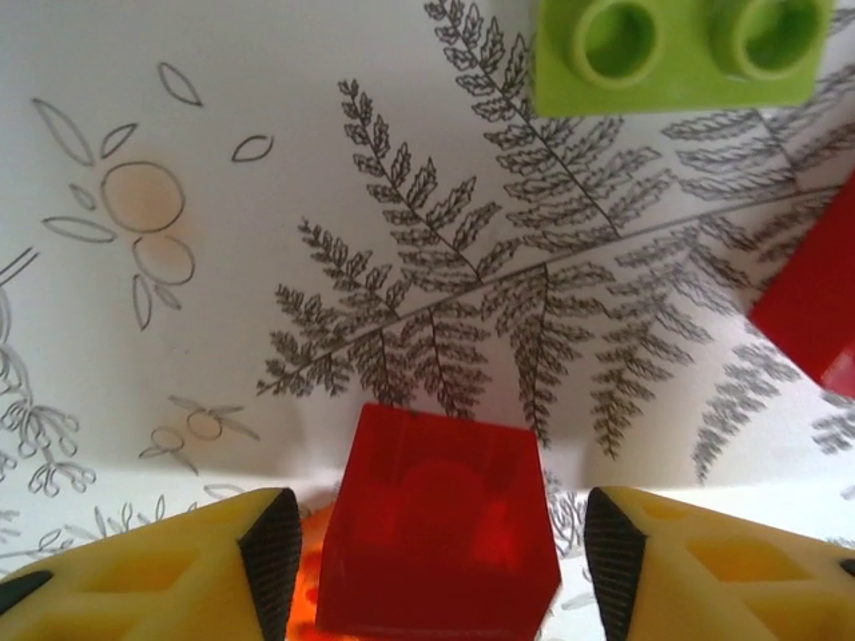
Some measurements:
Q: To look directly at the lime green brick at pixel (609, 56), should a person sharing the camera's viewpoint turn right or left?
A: Right
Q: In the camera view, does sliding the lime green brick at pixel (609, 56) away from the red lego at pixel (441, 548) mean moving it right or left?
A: Right
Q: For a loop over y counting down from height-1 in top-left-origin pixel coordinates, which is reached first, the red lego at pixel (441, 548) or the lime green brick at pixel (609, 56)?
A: The red lego
